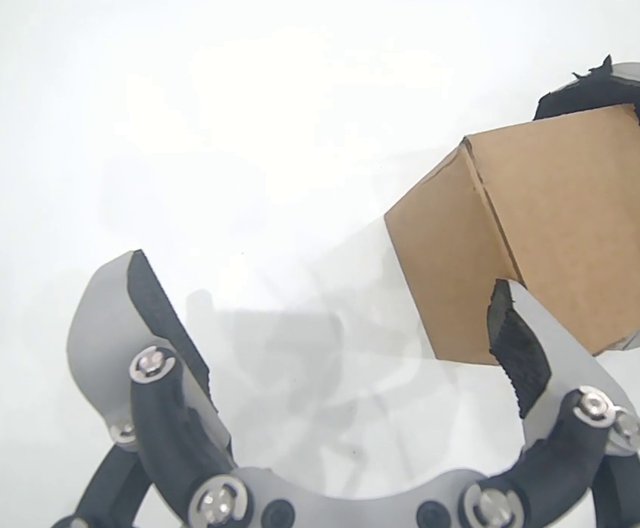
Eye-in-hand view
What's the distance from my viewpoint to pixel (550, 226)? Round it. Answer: 11 cm.
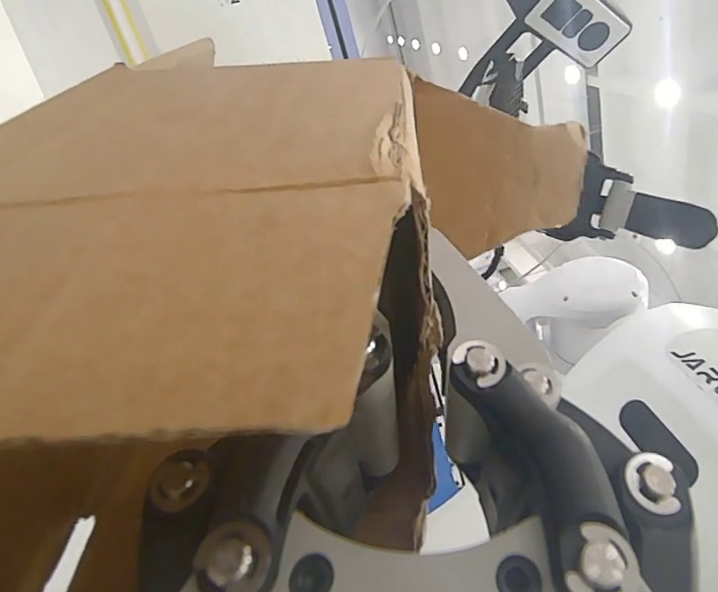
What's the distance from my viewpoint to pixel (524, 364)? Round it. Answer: 9 cm.
